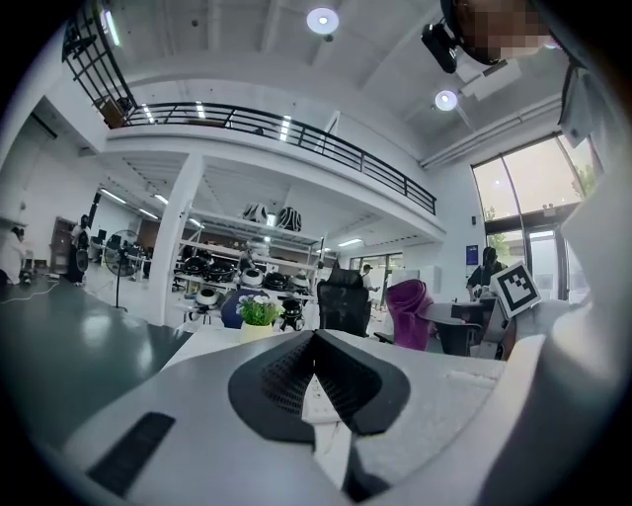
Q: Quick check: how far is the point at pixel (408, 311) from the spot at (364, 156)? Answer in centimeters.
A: 344 cm
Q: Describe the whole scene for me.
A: A fisheye camera looks out over a black gripper into a bright, high-ceilinged workshop with white walls. Behind a potted plant there are office chairs and shelves loaded with equipment, with a railed upper level above. Tall windows and glass doors let in daylight on the right, and a few people can be seen around the room.
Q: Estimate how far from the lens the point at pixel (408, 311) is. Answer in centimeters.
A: About 21 cm from the camera.
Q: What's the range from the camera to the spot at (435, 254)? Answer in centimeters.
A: Maybe 323 cm.
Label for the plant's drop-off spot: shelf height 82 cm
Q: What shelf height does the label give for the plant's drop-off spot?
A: The label gives a shelf height of 82 cm.
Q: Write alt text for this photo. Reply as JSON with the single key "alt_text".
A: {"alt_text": "Fisheye view past a black gripper in a large white workshop with shelves of equipment, office chairs and a railed upper level."}
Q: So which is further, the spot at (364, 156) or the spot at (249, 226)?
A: The spot at (364, 156).
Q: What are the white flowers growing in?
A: The white flowers are in a pale yellow-green pot.
